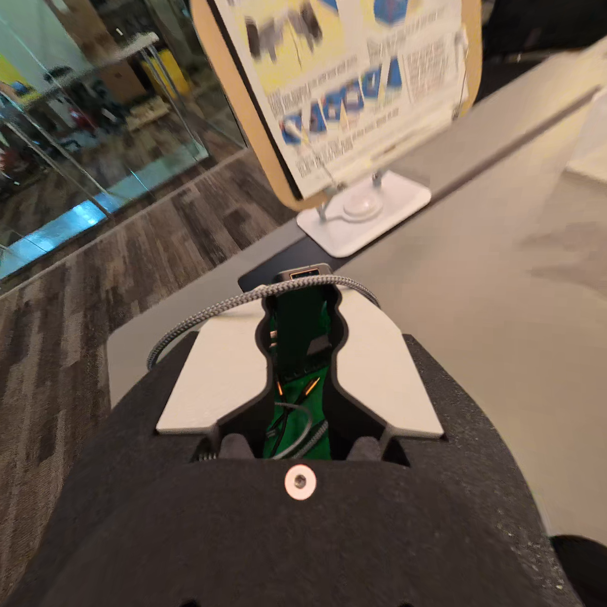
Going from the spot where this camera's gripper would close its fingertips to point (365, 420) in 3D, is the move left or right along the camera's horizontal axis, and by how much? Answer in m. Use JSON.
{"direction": "right", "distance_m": 0.017}

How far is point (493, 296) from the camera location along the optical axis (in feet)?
1.128

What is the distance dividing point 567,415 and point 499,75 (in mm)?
1539

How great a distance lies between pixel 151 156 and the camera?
3.128 m

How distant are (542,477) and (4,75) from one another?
6784mm

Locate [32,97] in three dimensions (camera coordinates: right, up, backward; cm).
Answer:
(-196.3, 149.3, -184.6)

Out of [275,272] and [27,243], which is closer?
[275,272]

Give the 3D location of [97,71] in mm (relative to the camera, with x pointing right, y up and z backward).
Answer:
(-1536, 1724, -1896)

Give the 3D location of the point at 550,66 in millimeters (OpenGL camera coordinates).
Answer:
(585, 562, -604)

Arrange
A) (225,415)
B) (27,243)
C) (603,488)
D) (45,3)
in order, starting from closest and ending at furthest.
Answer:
(225,415), (603,488), (27,243), (45,3)

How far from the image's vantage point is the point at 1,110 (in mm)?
1792

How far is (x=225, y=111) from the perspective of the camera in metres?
3.308

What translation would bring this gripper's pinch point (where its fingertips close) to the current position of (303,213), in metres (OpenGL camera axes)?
(0.001, 0.180, -0.392)

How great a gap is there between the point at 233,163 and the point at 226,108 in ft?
5.368

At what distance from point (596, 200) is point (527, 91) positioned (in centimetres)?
38.1

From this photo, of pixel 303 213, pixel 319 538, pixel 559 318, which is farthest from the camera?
pixel 303 213

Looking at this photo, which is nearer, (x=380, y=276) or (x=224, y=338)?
(x=224, y=338)

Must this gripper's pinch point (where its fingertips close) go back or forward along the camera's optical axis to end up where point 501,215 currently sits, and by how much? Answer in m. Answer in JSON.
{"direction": "forward", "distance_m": 0.267}

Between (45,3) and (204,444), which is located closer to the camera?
(204,444)

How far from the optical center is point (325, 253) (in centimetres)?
46.6

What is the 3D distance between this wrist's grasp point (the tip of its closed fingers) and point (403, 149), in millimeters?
310

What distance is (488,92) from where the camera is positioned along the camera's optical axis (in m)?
1.069

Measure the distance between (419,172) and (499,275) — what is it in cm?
28.1

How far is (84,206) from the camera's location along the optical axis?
2.757 meters

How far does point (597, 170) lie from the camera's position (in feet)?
1.296

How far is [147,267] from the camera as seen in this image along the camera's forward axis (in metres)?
1.856

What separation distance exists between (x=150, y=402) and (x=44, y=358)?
2277 millimetres
